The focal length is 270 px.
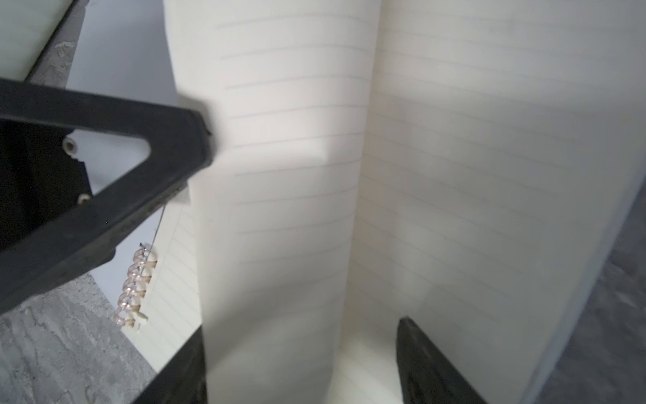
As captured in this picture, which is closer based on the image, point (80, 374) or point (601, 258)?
point (601, 258)

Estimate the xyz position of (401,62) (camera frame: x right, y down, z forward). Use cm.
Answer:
(3.3, -5.5, 11.2)

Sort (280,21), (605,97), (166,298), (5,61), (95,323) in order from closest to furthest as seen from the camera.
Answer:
(280,21)
(605,97)
(166,298)
(95,323)
(5,61)

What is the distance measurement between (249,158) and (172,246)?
122 millimetres

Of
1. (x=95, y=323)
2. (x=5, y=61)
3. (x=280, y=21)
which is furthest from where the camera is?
(x=5, y=61)

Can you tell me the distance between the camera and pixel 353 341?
0.121 m

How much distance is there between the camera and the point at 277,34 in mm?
68

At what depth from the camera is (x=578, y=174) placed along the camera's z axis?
0.092m

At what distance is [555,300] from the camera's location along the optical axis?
94 mm

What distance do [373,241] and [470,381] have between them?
2.20 inches

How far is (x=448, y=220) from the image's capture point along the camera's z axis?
0.107 meters

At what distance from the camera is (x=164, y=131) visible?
0.066m

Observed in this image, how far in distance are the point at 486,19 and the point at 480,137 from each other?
4.2cm

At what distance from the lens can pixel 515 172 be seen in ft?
0.322

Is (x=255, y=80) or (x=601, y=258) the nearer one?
(x=255, y=80)

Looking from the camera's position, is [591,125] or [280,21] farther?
[591,125]

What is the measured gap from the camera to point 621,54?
0.087 meters

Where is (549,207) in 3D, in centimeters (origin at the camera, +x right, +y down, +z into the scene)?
(7.6, 0.1, 9.5)

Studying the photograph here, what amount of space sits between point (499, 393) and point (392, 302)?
42 mm

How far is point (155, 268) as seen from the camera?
6.72 inches

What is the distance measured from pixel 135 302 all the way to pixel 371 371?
0.156 metres

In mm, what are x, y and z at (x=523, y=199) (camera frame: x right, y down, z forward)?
(69, -1, 97)

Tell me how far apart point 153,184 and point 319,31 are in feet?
0.187
